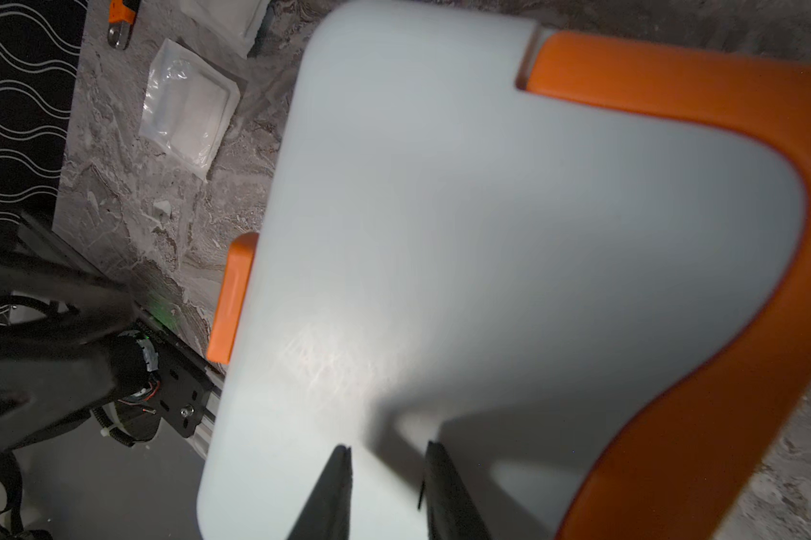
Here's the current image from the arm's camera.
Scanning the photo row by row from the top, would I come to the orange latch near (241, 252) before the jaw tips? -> yes
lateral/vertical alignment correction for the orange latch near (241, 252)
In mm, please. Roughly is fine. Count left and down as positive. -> 62, -39
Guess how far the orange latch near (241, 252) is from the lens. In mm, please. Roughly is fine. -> 131
